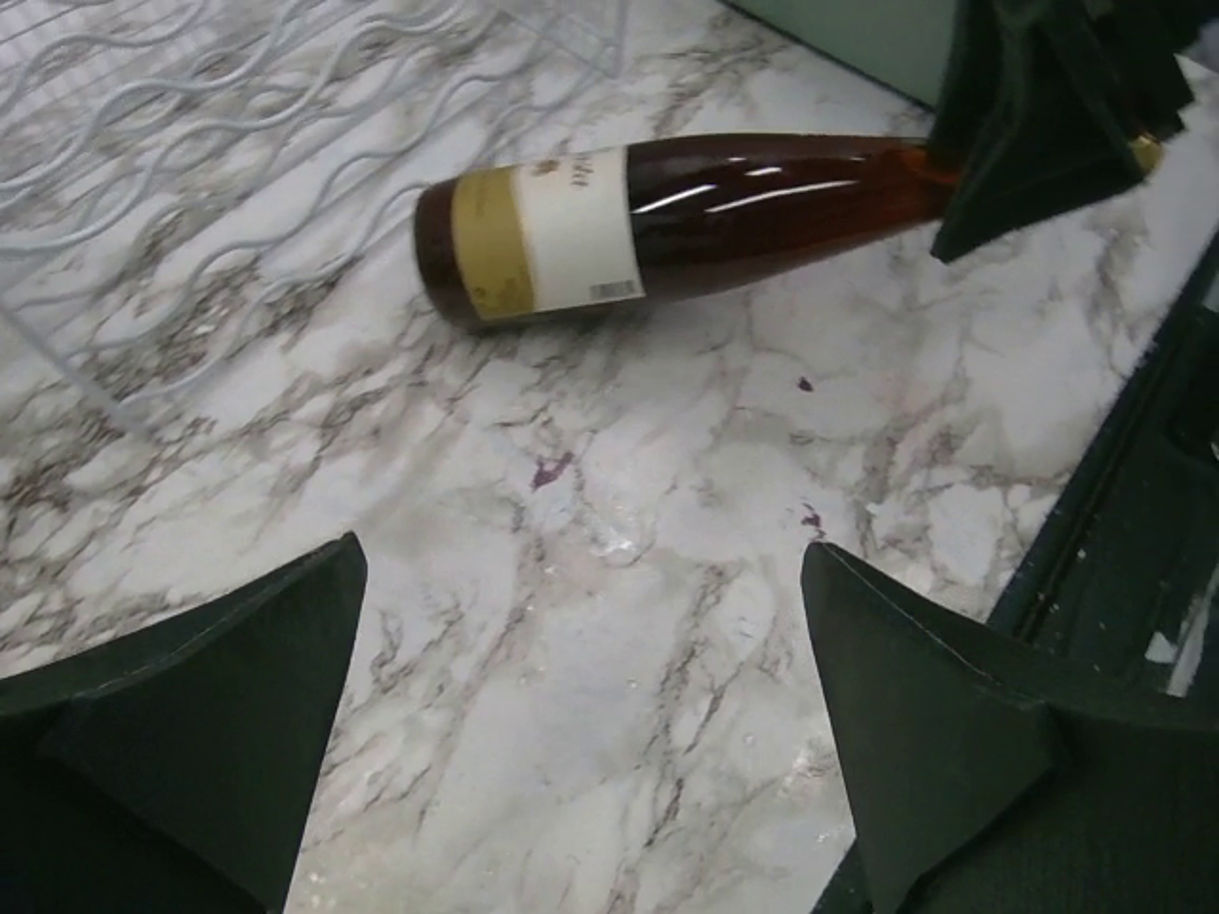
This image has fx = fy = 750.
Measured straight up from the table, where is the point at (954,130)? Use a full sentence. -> The point at (954,130) is 122 mm above the table.
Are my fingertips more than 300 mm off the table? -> No.
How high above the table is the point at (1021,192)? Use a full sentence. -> Measured up from the table, the point at (1021,192) is at 127 mm.
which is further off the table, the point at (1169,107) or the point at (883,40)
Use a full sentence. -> Of the point at (1169,107) and the point at (883,40), the point at (1169,107) is higher.
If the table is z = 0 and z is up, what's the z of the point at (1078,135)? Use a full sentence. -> The point at (1078,135) is 155 mm above the table.
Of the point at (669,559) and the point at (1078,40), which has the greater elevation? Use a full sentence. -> Of the point at (669,559) and the point at (1078,40), the point at (1078,40) is higher.
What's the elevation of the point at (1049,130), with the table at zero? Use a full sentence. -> Measured up from the table, the point at (1049,130) is at 156 mm.
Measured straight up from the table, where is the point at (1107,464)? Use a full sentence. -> Measured up from the table, the point at (1107,464) is at 0 mm.
